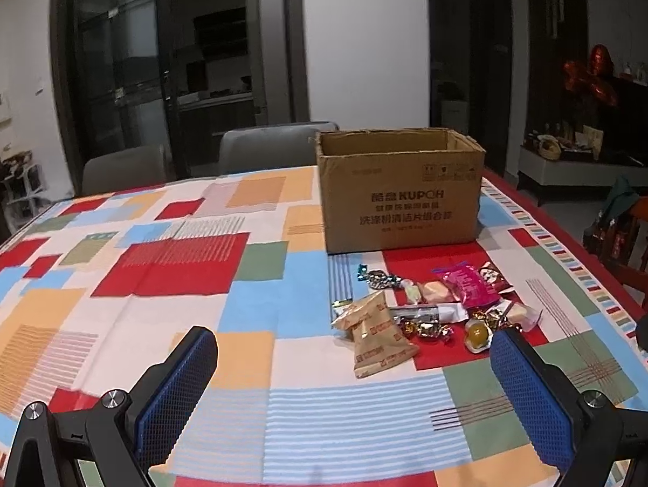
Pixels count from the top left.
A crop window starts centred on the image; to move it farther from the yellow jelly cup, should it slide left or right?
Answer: Left.
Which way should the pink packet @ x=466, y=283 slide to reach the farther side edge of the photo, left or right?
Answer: Left.
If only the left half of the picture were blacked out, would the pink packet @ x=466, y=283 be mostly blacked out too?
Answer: No.
